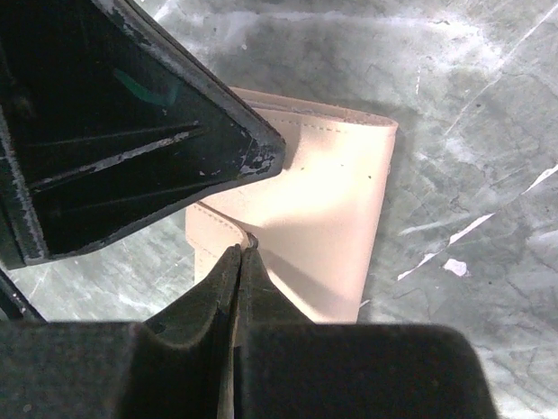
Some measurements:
The point at (389, 61) is farther from the camera than the point at (10, 44) by 5.9cm.
Comparing the point at (91, 132) with the point at (307, 71), the nearer to the camera is the point at (91, 132).
The camera is separated from the point at (209, 168) by 11.9cm.
